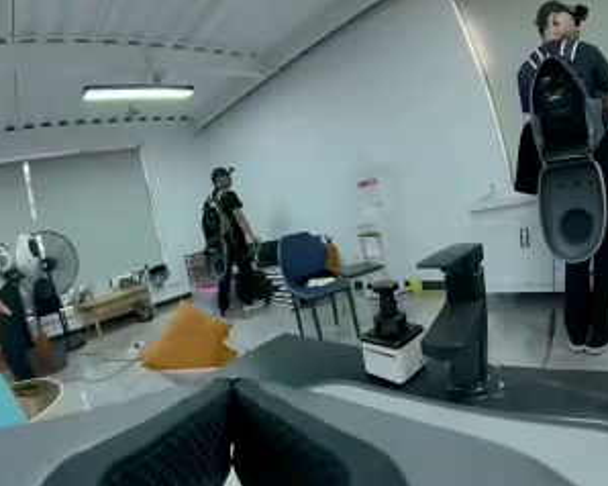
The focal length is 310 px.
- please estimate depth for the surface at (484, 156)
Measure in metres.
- roughly 2.428 metres
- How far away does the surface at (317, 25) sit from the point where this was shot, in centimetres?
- roughly 285.0 centimetres
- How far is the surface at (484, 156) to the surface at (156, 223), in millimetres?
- roughly 4261 millimetres
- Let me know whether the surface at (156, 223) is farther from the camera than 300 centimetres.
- yes
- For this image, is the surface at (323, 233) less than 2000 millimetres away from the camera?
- no
